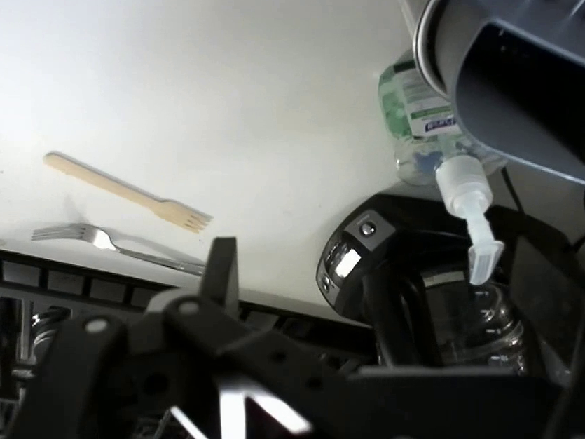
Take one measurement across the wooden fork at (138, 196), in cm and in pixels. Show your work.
Physical span ≈ 16.0 cm
Edges: (44, 156), (205, 225)
Span in pixels = √((205 - 44)² + (225 - 156)²) = 175 px
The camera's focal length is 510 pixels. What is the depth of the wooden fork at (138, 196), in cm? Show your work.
Distance from the camera = focal length · physical span / span in pixels = 510 · 16.0 / 175 = 46.6 cm
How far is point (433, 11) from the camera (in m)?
0.228
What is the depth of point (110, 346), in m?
0.100
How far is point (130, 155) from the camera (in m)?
0.452
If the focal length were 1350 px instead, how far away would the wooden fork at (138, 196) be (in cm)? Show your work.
Distance from the camera = focal length · physical span / span in pixels = 1350 · 16.0 / 175 = 123.4 cm
